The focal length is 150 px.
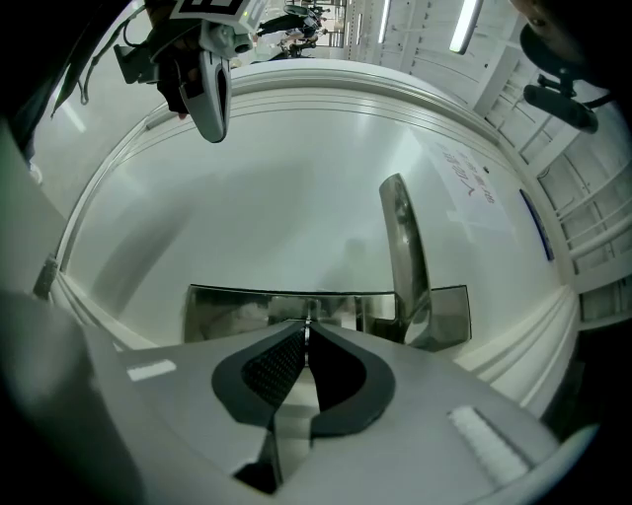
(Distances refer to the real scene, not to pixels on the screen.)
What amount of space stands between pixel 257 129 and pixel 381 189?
0.308 metres

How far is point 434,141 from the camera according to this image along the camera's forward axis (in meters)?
0.272

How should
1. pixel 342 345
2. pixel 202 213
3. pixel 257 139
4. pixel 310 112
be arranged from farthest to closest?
1. pixel 310 112
2. pixel 257 139
3. pixel 202 213
4. pixel 342 345

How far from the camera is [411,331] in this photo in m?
0.074

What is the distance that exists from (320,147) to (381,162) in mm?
108

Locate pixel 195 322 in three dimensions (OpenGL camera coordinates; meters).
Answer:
(-0.126, -0.078, -0.123)

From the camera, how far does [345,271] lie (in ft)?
0.494

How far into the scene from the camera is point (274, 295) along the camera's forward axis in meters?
0.139

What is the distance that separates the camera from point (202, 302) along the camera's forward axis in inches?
5.19

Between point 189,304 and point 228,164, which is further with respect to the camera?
point 228,164

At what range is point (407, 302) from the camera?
0.081m

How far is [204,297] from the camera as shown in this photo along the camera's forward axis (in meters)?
0.134

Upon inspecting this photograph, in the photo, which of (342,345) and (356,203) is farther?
(356,203)

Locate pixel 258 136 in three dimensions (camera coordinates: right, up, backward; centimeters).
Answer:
(-11.3, 22.4, -24.7)

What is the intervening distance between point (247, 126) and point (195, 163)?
0.476 ft

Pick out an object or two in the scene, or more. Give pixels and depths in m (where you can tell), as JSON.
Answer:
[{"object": "thin metal key", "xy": [306, 319]}, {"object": "plate", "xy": [226, 308], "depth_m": 0.129}, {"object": "handle", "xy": [400, 246], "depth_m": 0.095}]

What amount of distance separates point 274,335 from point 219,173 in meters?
0.256

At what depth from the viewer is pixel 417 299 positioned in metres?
0.077
